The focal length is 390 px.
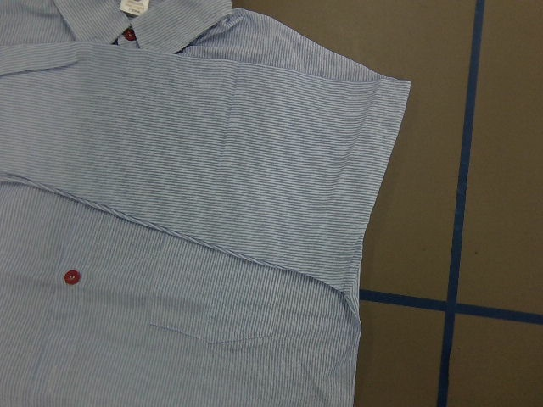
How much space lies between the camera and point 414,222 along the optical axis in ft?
1.290

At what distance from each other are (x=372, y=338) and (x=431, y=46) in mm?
310

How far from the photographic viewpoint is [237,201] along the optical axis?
1.220ft

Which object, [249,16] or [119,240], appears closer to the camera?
[119,240]

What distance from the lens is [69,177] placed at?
0.363 meters

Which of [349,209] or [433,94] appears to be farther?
[433,94]

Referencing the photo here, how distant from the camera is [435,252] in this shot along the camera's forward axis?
39.1 centimetres

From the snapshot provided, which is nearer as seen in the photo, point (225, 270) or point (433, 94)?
point (225, 270)

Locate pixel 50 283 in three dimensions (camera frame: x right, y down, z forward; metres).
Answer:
(-0.199, 0.073, 0.350)

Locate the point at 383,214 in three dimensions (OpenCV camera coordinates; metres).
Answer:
(0.111, 0.013, 0.392)

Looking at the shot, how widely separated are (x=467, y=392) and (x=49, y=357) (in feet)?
1.268

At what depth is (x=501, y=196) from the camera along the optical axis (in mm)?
405

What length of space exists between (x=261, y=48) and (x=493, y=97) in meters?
0.252

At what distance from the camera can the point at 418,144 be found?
0.404 meters

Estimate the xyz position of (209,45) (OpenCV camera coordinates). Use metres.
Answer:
(-0.064, -0.158, 0.395)

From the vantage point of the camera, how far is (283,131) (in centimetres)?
38.8

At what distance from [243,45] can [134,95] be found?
119mm

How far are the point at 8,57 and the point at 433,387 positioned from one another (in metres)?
0.514

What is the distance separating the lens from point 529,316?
1.284ft

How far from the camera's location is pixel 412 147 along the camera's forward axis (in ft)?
1.323

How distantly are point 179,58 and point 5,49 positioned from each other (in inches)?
6.45
